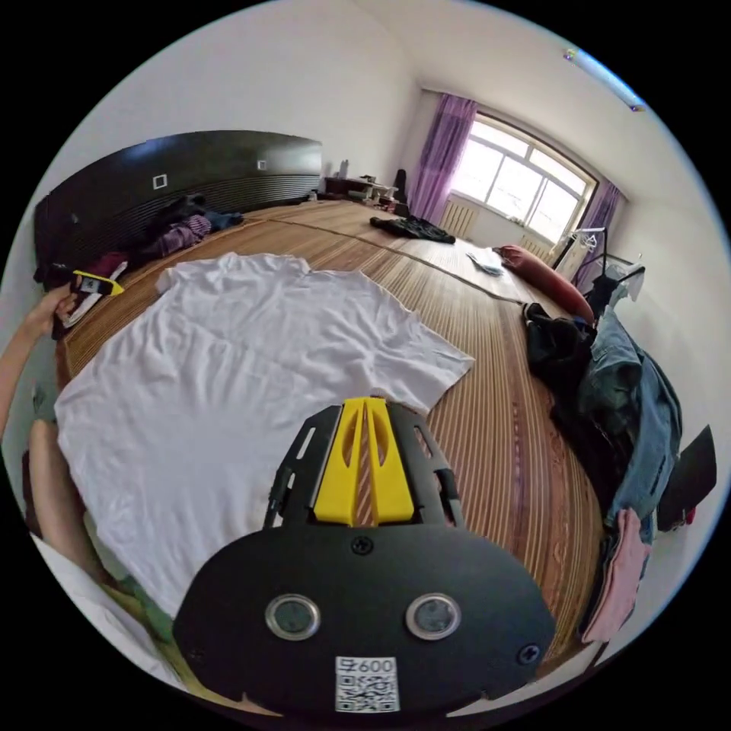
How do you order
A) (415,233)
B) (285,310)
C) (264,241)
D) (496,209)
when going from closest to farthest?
(285,310) < (264,241) < (415,233) < (496,209)

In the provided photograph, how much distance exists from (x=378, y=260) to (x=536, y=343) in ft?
2.16

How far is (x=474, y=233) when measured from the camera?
11.070 ft

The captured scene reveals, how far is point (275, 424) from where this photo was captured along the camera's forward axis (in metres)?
0.32

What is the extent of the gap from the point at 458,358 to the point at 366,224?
116.0cm

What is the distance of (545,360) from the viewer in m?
0.50

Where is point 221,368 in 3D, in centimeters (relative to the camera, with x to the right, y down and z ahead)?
(-27.3, -0.7, 35.4)

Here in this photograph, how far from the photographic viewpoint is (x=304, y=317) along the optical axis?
488mm

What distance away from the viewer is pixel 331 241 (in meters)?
0.85

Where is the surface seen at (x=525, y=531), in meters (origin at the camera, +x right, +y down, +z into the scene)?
(0.300, 0.296, 0.263)

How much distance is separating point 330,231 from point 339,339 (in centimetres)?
84.0

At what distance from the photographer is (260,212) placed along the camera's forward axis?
3.697ft

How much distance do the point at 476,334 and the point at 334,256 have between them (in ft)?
1.89

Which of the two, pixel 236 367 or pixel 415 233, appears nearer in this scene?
pixel 236 367

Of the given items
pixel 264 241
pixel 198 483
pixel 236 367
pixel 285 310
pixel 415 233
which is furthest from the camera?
pixel 415 233

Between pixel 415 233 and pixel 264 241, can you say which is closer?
pixel 264 241

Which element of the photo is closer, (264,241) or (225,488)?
(225,488)

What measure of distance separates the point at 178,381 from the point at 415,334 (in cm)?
54.3

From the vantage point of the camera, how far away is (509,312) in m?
0.77

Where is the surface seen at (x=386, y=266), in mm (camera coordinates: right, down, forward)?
(84, -412, 770)

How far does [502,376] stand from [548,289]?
118.0cm

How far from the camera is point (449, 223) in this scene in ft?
11.35

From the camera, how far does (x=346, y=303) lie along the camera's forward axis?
0.55m
